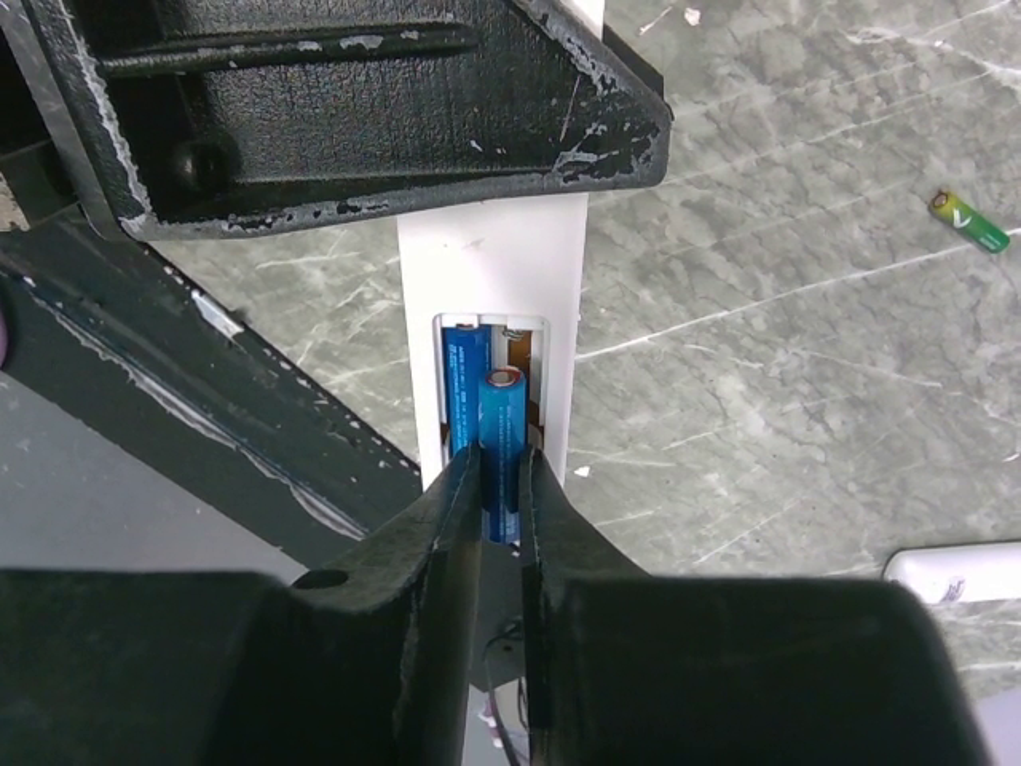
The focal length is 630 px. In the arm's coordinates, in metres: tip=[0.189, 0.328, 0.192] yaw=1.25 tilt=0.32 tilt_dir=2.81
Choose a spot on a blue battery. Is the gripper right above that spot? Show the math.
Blue battery: at (504, 391)
Spot straight below the gripper: (513, 223)
Error right in the image: about 0.002 m
Error up in the image: about 0.024 m (measured in the arm's xy plane; from this camera angle, the point appears below the landing spot)
Image right, in the arm's axes = (cos(yaw), sin(yaw)) = (cos(1.25), sin(1.25)) = (0.315, 0.949)
Image up, in the arm's axes = (-sin(yaw), cos(yaw)) = (-0.949, 0.315)
Move = error right * image right + error up * image up = 0.002 * (0.315, 0.949) + 0.024 * (-0.949, 0.315) = (-0.022, 0.009) m
Target = tip + move = (0.189, 0.328) + (-0.022, 0.009) = (0.167, 0.337) m
Length of the move = sqrt((-0.022)^2 + 0.009^2) = 0.024 m
Lined up (within 0.02 m)? 0.024 >= 0.02, so no
